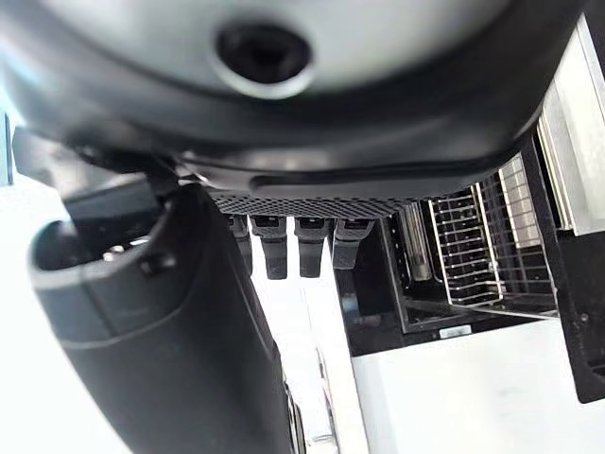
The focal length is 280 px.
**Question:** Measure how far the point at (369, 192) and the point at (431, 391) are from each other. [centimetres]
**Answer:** approx 59.5 cm

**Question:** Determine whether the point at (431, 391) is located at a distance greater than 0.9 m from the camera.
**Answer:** no

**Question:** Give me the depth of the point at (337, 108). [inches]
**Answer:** The depth is 2.1 in.

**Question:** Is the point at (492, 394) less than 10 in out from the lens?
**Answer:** no

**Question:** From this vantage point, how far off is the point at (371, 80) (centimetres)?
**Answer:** Looks like 5.0 cm.

